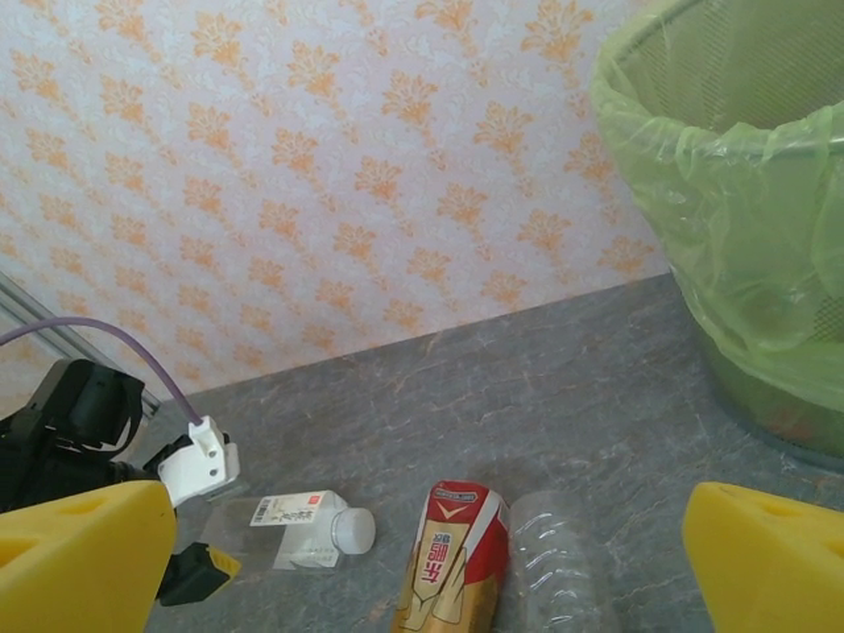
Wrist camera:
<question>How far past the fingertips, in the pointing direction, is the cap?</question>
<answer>27.0 centimeters or so.</answer>
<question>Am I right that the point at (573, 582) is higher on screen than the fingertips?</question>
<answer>No.</answer>
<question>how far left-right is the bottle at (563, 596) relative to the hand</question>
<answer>From here, 8.7 centimeters to the right.</answer>
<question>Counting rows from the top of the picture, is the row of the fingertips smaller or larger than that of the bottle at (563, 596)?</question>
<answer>The row number is smaller for the fingertips.</answer>
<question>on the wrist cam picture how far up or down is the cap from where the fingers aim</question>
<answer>31.4 centimeters down in the tool frame.</answer>
